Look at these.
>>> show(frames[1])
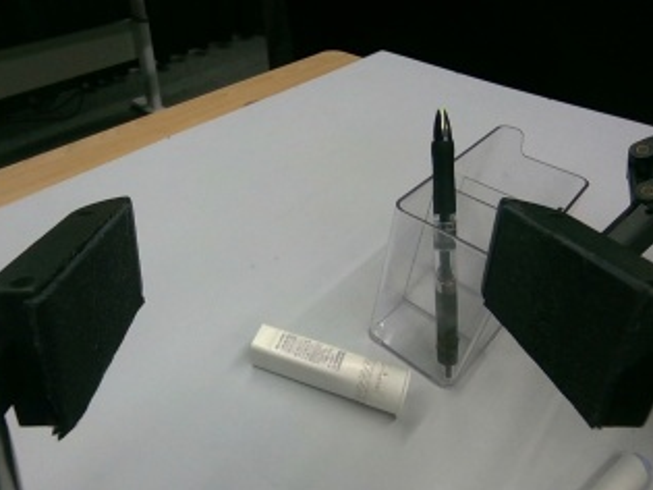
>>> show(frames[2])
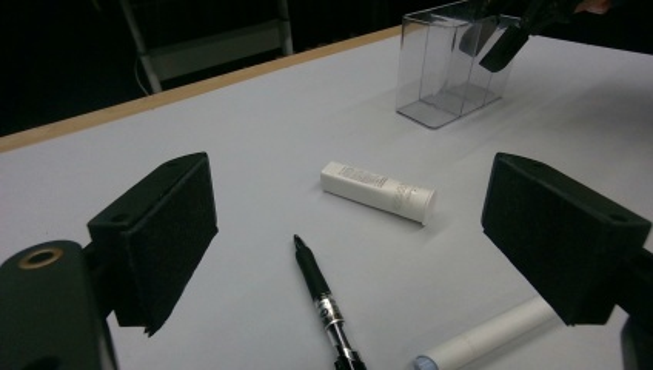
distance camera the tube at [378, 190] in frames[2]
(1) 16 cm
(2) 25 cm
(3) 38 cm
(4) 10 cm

(2) 25 cm

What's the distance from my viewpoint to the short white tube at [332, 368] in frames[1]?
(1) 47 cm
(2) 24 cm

(2) 24 cm

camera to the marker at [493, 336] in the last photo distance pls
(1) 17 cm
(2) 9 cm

(1) 17 cm

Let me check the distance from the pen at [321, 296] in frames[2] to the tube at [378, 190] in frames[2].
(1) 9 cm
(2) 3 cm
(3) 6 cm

(1) 9 cm

